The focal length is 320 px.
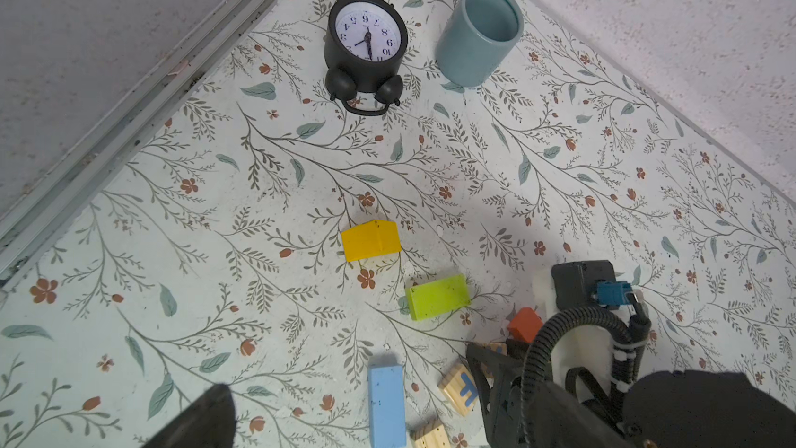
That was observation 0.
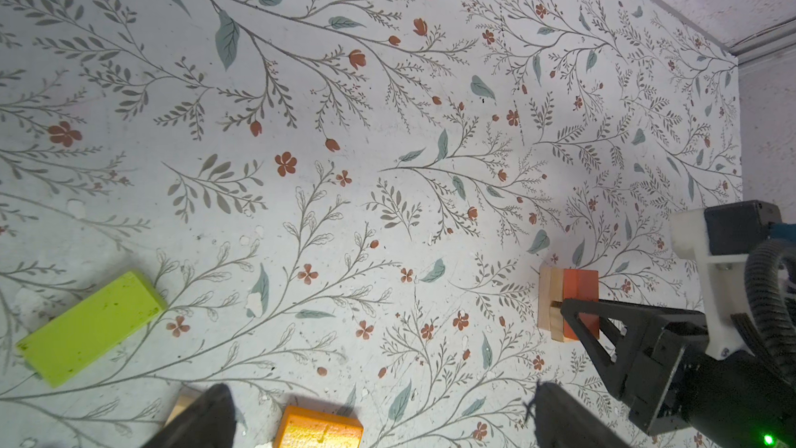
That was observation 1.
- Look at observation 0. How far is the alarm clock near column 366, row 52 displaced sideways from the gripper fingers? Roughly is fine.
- 2 cm to the left
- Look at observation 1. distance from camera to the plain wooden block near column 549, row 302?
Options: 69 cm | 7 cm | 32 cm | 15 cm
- 32 cm
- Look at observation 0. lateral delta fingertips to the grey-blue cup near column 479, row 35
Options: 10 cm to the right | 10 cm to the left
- 10 cm to the right
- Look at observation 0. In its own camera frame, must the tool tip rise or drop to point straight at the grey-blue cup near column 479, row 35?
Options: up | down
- up
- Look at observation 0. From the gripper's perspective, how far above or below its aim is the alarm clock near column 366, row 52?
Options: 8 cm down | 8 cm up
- 8 cm up
